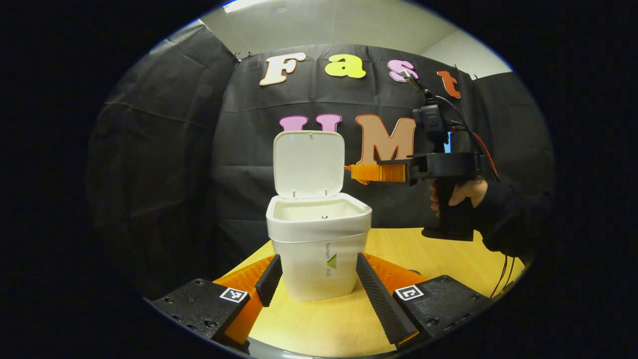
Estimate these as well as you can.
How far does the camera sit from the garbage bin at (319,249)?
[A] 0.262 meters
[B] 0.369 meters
[A] 0.262 meters
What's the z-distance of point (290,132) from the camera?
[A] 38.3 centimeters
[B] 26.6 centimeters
[A] 38.3 centimeters
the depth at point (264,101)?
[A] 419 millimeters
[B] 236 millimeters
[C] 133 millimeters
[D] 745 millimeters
[D] 745 millimeters
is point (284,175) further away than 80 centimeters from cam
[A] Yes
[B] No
[B] No
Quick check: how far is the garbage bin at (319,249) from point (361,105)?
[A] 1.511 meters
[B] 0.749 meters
[B] 0.749 meters
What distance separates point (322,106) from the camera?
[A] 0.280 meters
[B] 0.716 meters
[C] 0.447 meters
[B] 0.716 meters
